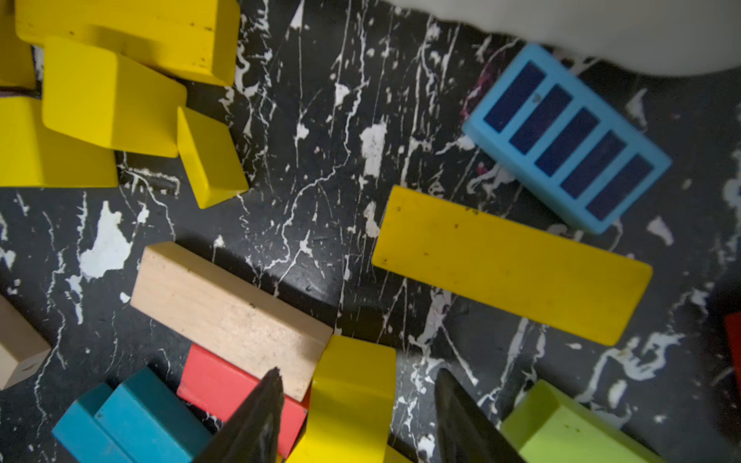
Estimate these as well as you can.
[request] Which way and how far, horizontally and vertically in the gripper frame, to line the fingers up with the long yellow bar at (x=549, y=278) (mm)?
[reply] The in-plane displacement from the gripper axis to the long yellow bar at (x=549, y=278) amounts to 66 millimeters right and 35 millimeters up.
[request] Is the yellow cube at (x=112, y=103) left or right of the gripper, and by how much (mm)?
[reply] 85 millimeters left to line up with the yellow cube at (x=112, y=103).
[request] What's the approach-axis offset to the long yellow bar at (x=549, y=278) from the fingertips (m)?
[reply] 0.012 meters or so.
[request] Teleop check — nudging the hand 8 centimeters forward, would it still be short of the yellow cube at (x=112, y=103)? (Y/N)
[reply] N
